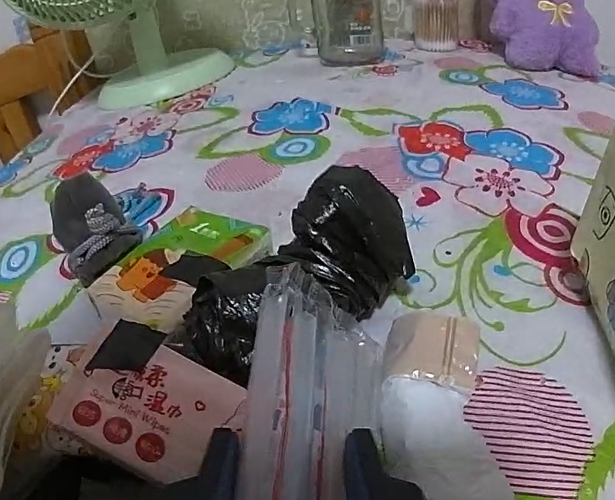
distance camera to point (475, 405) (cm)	15.2
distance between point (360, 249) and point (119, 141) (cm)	31.2
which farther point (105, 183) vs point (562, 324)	point (105, 183)
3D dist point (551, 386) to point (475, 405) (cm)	3.2
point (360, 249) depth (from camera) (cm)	18.4
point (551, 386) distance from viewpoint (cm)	15.3
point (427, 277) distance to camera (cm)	20.7
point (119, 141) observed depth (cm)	40.6
